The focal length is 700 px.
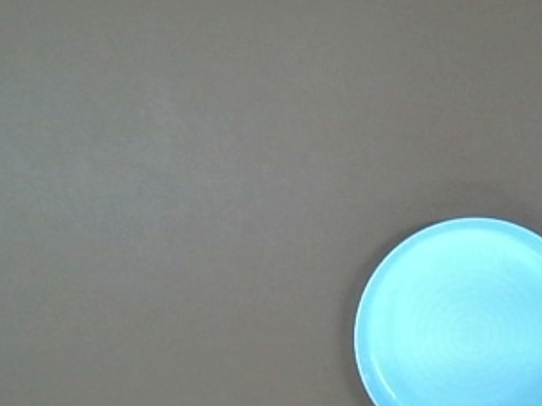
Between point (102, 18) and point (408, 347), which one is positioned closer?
point (408, 347)

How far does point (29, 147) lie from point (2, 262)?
94 mm

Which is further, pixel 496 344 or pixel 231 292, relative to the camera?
pixel 231 292

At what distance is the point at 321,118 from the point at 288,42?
0.215 feet

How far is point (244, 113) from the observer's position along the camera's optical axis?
22.35 inches

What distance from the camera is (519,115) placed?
21.02 inches

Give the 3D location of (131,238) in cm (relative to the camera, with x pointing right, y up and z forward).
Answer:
(-10.9, -3.0, 57.7)

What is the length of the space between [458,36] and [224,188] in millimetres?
221

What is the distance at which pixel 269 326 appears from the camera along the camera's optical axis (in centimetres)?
55.7

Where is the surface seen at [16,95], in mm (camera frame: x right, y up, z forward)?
(-198, 83, 596)

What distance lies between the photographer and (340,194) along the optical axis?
55.3 cm

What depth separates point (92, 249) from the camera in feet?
1.909

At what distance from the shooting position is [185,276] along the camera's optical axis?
1.868ft

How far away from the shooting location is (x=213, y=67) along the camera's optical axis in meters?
0.573

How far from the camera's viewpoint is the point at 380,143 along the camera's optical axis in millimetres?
550

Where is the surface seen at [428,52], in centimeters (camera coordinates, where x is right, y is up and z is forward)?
(12.5, 11.9, 54.7)

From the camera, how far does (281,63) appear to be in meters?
0.565

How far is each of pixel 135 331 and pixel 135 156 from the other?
0.140m

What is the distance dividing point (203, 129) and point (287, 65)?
0.084 m

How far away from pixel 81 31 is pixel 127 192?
13.2cm
